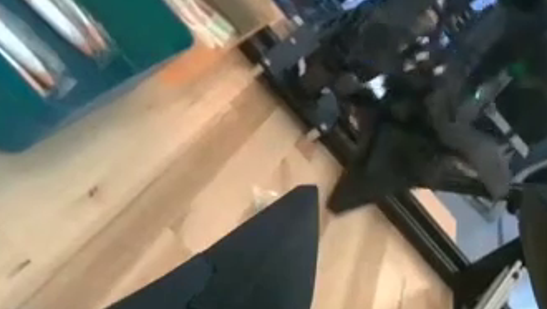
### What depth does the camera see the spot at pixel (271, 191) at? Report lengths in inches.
22.5 in

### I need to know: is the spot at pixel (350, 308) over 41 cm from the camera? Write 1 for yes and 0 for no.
1

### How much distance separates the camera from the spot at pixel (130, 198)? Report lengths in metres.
0.441 m

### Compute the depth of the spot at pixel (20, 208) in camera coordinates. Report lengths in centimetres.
37.6 cm

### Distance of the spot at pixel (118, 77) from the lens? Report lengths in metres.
0.493 m

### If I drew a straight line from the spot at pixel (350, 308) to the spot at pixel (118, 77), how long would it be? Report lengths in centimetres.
31.3 cm

